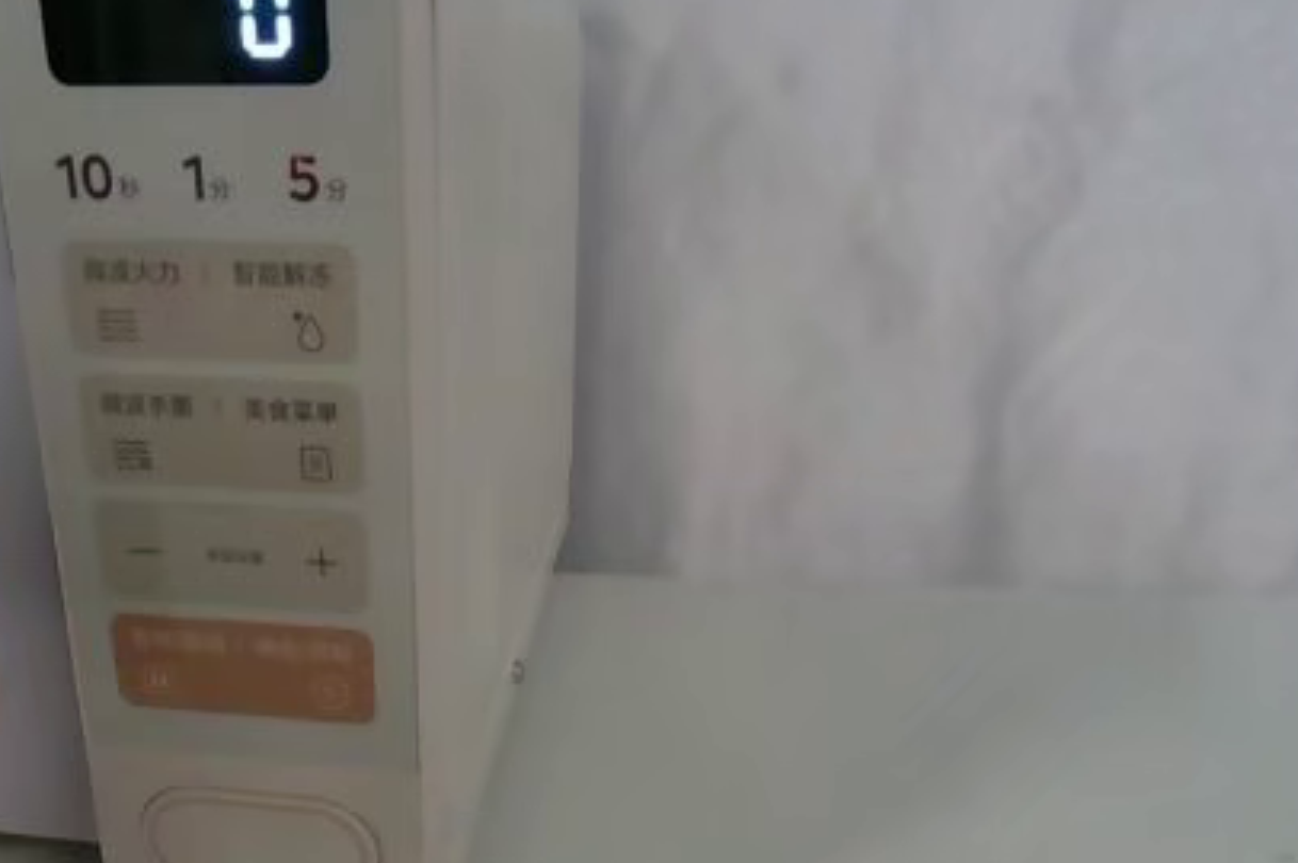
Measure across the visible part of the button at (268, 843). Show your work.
Real size ≈ 5.6 cm
Edges: (146, 833), (379, 853)
Size in the image = √((379 − 146)² + (853 − 833)²) = 234 px
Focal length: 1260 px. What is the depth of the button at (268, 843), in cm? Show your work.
Depth = focal length × real size ÷ size in the image = 1260 × 5.6 ÷ 234 = 30.2 cm
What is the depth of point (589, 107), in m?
0.54
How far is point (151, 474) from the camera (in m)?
0.26
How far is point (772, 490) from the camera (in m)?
0.60
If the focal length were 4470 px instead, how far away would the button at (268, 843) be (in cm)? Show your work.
Depth = focal length × real size ÷ size in the image = 4470 × 5.6 ÷ 234 = 107.0 cm
